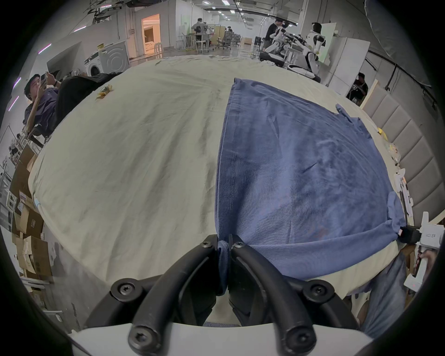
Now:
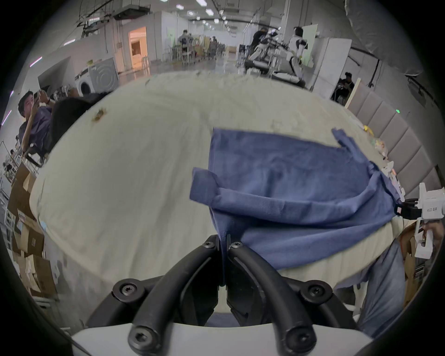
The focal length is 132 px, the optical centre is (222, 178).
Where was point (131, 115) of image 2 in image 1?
[136, 90]
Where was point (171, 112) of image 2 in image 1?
[179, 87]
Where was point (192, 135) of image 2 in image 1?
[200, 109]
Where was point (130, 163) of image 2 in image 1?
[127, 136]
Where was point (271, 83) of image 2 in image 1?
[286, 72]
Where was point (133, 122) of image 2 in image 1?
[137, 96]
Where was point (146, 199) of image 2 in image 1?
[137, 174]
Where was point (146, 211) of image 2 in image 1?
[134, 188]
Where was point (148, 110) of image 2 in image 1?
[155, 86]
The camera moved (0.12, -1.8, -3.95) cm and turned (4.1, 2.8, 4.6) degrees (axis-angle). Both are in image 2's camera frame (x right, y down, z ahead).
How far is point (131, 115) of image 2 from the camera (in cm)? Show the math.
Same point in image 1: (136, 90)
Lens distortion: too large to triangulate
Estimated depth ~ 33.3 cm
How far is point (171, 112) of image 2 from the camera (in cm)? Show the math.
Same point in image 1: (179, 87)
Lens distortion: too large to triangulate
Estimated depth ~ 33.5 cm
